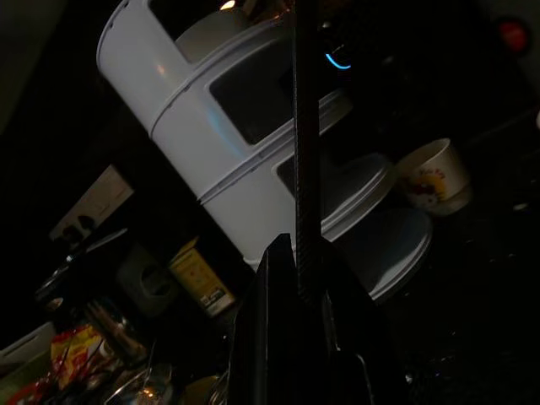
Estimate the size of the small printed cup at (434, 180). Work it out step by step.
Real span ≈ 10.0 cm
Endpoints: (419, 149), (451, 213)
Apparent span = √((451 - 419)² + (213 - 149)²) = 72 px
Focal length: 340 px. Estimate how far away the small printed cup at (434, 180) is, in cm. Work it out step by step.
Depth = focal length · real span / apparent span = 340 · 10.0 / 72 = 47.2 cm
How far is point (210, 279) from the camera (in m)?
0.68
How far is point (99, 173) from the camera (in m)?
0.80
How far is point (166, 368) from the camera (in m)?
0.41
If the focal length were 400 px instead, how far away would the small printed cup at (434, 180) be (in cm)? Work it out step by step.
Depth = focal length · real span / apparent span = 400 · 10.0 / 72 = 55.6 cm
